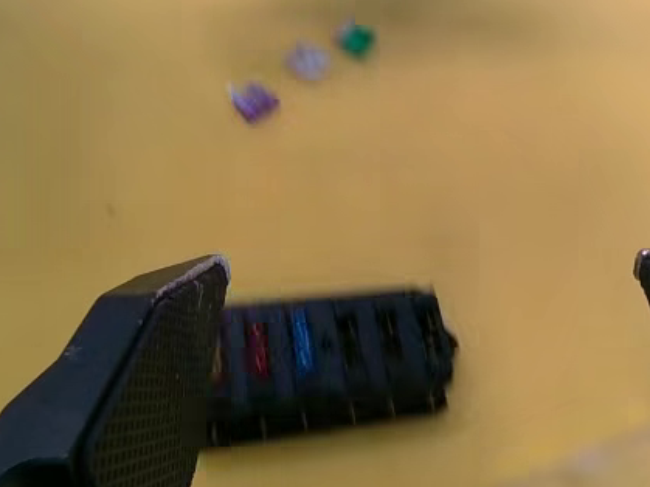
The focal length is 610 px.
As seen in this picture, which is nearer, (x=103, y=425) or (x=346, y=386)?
(x=103, y=425)

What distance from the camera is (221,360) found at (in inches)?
8.00

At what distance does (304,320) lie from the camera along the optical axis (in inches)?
8.39

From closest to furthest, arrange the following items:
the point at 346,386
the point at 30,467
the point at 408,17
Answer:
the point at 30,467, the point at 346,386, the point at 408,17

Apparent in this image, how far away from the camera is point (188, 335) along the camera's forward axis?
8.7 centimetres

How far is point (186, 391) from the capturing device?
0.086 meters

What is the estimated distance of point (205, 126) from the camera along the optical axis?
0.902 feet

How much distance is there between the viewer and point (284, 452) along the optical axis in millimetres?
221

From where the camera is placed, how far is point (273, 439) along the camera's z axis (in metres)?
0.217

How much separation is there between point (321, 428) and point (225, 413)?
0.125 ft

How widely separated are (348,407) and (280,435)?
2.6 cm

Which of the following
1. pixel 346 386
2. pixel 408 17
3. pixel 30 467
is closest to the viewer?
pixel 30 467

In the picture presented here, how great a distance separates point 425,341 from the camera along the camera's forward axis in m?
0.214

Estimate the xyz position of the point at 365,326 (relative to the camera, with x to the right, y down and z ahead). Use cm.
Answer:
(1.4, 2.9, 21.5)

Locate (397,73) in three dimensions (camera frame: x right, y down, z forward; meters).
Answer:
(0.037, -0.087, 0.309)

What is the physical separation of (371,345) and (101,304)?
144 mm

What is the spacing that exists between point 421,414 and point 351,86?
0.526 feet

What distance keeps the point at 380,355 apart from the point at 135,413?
0.149m

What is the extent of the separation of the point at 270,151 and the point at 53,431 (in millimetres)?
222

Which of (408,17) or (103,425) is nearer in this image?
(103,425)

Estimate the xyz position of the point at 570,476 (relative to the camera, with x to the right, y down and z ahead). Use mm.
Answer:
(94, 90, 230)

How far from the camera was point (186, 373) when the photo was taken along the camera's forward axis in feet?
0.283
